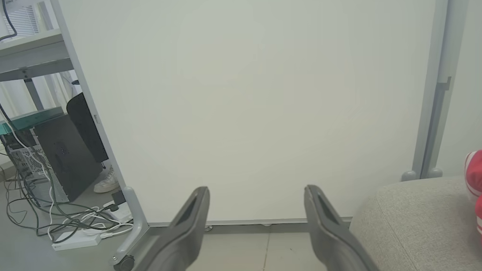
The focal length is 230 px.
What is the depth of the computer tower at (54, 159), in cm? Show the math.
Real span ≈ 44.3 cm
Edge pixels: (35, 124), (75, 198)
Span in the image = √((75 − 35)² + (198 − 124)²) = 84 px
Distance from the camera = focal length × real span / span in the image = 230 × 44.3 / 84 = 121.3 cm
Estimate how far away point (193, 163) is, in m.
0.741
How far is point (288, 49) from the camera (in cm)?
58.4
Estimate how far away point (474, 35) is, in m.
0.527
